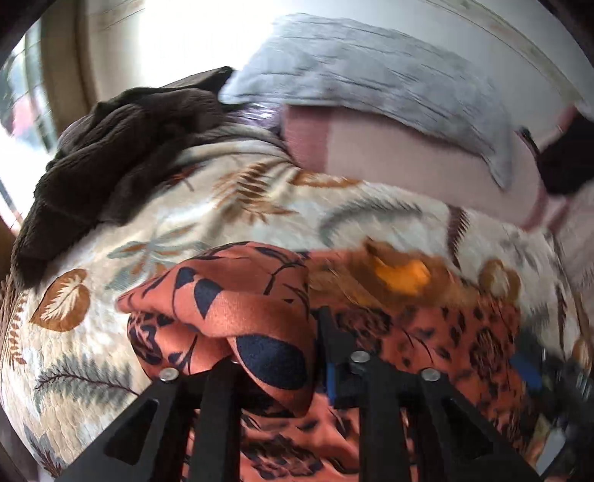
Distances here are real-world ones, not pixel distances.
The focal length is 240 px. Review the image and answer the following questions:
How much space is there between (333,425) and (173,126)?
0.551 meters

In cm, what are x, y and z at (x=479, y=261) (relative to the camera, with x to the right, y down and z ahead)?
(33.8, 3.2, 33.7)

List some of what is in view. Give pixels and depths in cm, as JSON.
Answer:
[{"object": "fabric", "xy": [237, 295], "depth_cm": 8.0}]

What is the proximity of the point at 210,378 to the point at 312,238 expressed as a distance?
0.282 metres

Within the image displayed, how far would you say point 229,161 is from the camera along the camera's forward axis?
0.419 meters

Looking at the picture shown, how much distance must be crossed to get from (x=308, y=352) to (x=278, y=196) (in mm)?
330

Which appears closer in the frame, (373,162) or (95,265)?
(95,265)

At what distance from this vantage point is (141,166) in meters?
0.336

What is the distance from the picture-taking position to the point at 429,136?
0.384 meters

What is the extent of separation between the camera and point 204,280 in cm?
8.5

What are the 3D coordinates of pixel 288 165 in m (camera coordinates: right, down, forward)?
(-0.018, -0.156, 0.464)

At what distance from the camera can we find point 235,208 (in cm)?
35.4

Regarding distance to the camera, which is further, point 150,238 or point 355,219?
point 355,219

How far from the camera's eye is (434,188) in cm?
45.4

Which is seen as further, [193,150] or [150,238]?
[193,150]

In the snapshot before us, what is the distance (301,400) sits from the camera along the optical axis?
2.82 inches

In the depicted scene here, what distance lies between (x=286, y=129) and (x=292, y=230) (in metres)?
0.264

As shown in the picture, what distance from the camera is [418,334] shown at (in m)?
0.231
